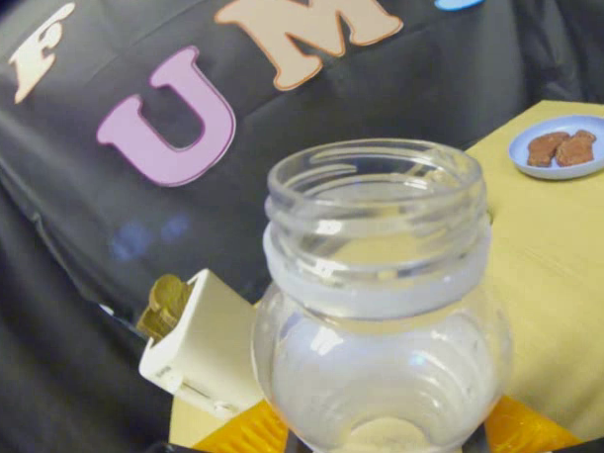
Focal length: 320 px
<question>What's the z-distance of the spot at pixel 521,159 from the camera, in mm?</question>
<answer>424 mm</answer>
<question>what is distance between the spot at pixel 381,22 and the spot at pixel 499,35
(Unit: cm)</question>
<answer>31.9 cm</answer>
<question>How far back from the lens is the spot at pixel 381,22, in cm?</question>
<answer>59.0 cm</answer>
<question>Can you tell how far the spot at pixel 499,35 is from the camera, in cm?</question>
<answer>58.3 cm</answer>
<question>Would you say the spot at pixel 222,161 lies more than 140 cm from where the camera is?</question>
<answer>no</answer>
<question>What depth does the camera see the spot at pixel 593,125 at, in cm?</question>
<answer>34.9 cm</answer>
